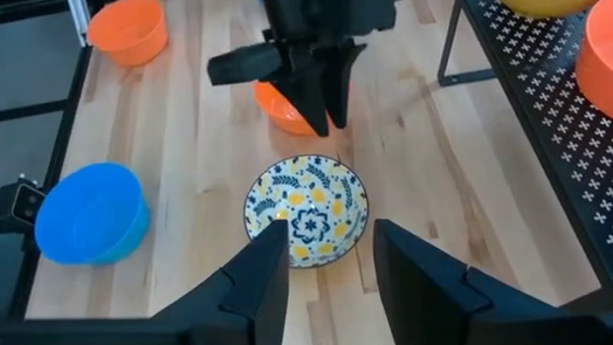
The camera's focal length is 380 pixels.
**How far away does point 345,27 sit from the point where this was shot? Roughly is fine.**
Around 28 cm.

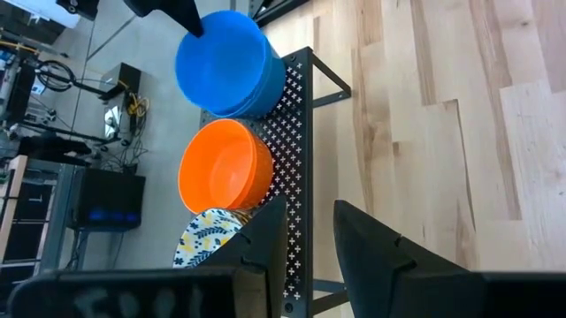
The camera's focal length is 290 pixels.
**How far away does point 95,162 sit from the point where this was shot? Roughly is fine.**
Around 315 cm.

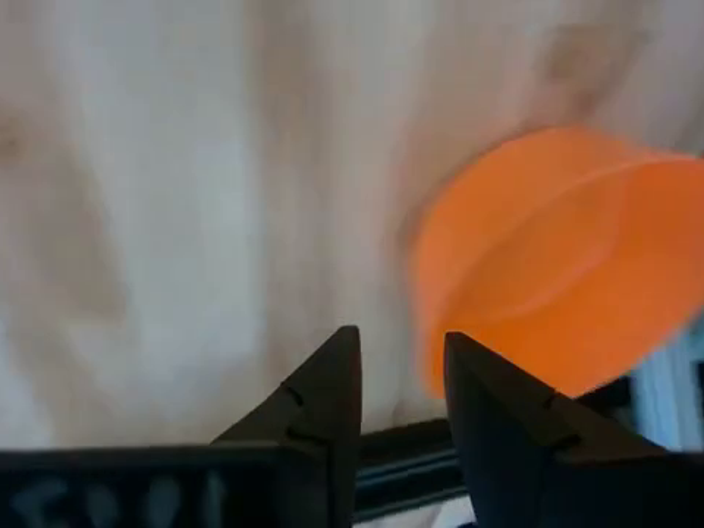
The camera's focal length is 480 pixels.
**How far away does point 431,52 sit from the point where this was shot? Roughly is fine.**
Around 14 cm.

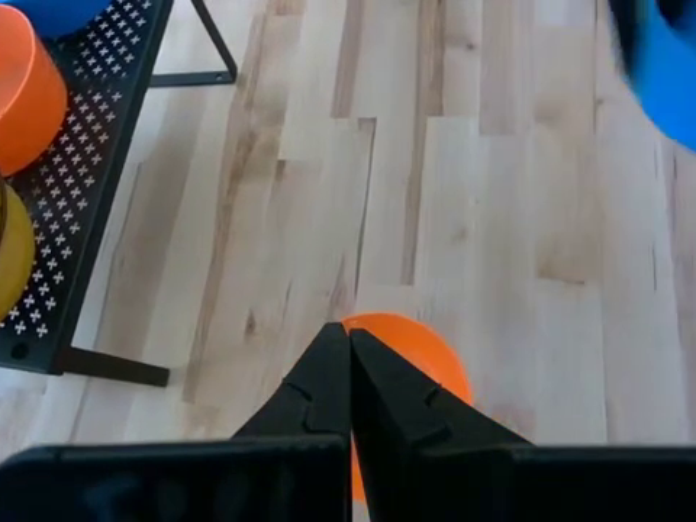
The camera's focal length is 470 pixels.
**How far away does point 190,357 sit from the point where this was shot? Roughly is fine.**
Around 38 cm.

